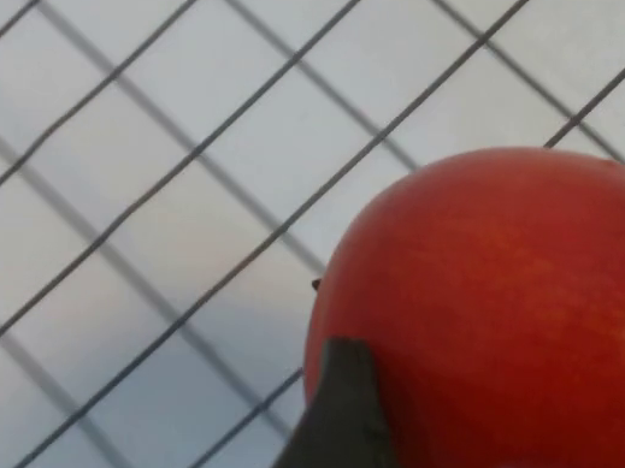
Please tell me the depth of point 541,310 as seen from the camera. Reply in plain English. The depth is 3.7 in.
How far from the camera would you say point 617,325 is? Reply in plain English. Close to 3.7 in.
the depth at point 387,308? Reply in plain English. Roughly 4.1 in from the viewpoint.
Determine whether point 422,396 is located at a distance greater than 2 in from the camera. yes
